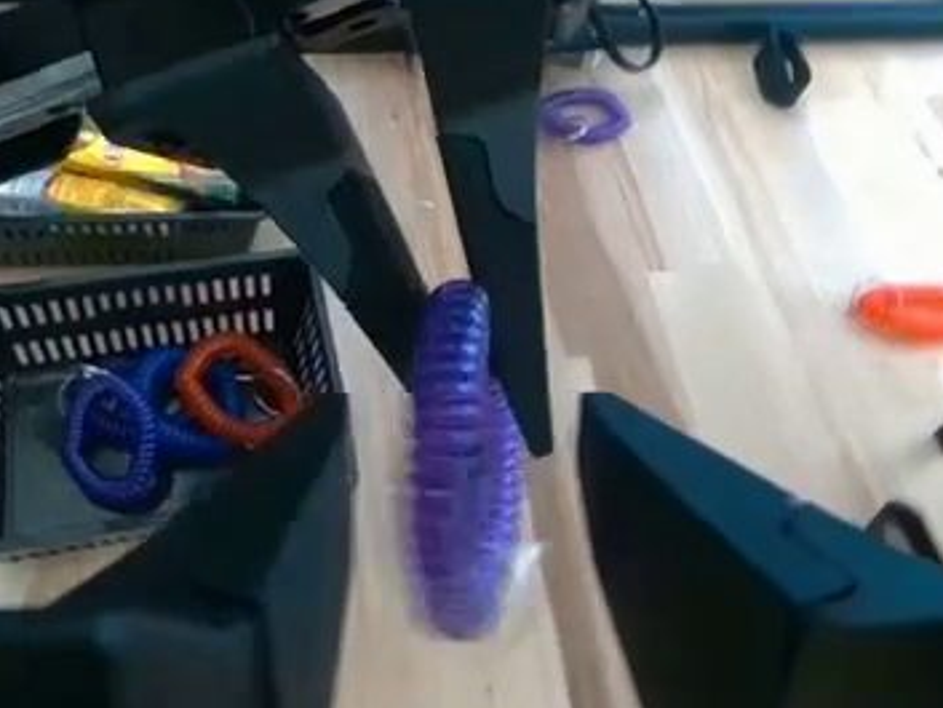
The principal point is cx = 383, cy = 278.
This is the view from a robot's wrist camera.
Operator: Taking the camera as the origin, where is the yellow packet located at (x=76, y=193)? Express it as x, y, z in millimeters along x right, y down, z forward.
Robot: (-156, -40, 416)
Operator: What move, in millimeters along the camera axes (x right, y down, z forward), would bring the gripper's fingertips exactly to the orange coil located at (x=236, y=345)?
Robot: (-83, 12, 276)
